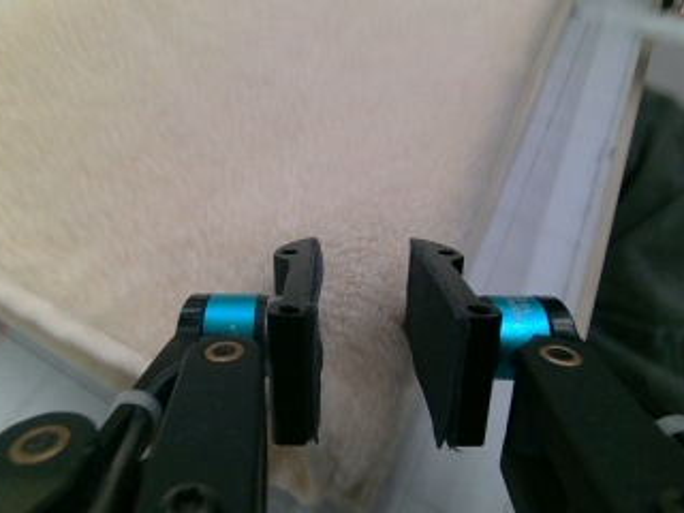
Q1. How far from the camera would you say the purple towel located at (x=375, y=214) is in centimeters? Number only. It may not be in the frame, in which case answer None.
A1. None

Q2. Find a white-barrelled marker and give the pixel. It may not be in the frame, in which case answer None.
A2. None

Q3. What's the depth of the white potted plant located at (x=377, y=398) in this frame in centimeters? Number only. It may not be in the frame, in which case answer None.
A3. None

